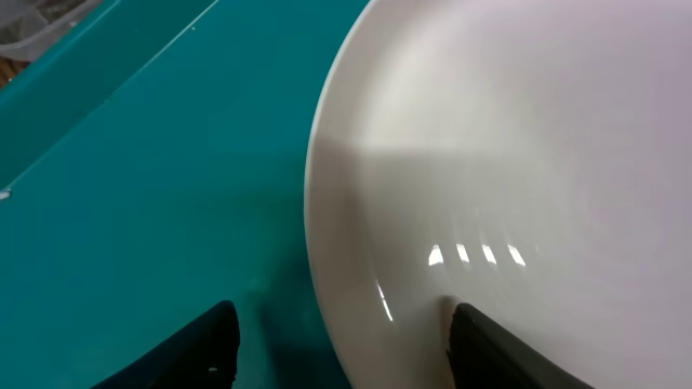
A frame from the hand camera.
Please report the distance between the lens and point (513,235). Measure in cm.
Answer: 10.5cm or so.
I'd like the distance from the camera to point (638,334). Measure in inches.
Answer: The depth is 3.9in.
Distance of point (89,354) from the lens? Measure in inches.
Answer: Approximately 4.4in.
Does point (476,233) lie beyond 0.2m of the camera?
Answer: no
